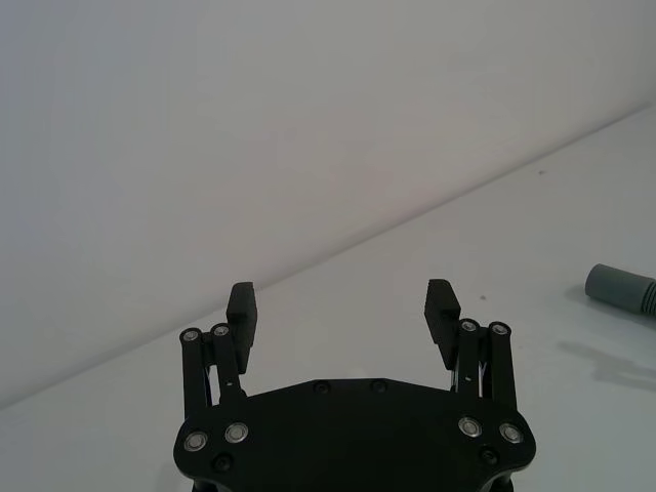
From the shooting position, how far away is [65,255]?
12.98 inches

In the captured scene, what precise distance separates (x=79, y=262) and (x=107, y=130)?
11.5cm

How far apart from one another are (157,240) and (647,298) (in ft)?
1.302

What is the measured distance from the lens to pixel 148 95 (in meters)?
0.307

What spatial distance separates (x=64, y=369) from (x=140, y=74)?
27.1 centimetres

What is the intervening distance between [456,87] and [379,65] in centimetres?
12.9

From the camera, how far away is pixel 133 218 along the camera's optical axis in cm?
34.3

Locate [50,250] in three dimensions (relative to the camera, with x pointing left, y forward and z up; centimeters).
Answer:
(22.3, 32.3, -0.2)

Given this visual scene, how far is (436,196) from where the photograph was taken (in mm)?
530

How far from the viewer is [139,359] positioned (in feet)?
1.196

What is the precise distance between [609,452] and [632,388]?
2.32 inches

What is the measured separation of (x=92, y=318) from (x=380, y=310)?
25.9 cm

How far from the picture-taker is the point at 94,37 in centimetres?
27.7

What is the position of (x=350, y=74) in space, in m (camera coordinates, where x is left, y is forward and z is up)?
(-0.022, 0.389, 0.168)

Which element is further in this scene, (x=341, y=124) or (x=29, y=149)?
(x=341, y=124)

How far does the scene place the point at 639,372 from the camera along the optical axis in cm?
26.4

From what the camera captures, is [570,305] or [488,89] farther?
[488,89]

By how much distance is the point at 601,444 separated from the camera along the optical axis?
22.3cm

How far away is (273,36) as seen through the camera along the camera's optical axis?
0.334 meters

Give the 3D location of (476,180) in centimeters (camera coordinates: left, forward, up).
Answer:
(-20.8, 56.2, 9.3)
